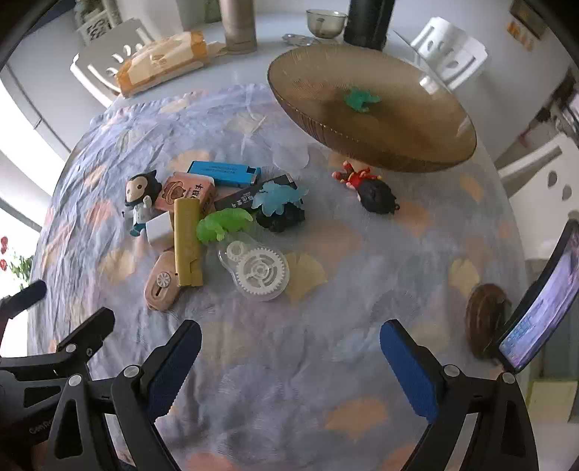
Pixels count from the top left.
- Depth of the spot at x=318, y=339 from the viewer? Report lengths in cm. No need to be exact.
- Its depth is about 18 cm.
- Estimate the distance from the camera to the spot at x=319, y=342. Report lengths in cm. No need to be exact.
- About 18 cm from the camera.
- Figure out the depth difference between the spot at x=126, y=96 and the closer spot at x=106, y=226
Report lengths in cm. No need to be exact.
- Something like 11 cm.
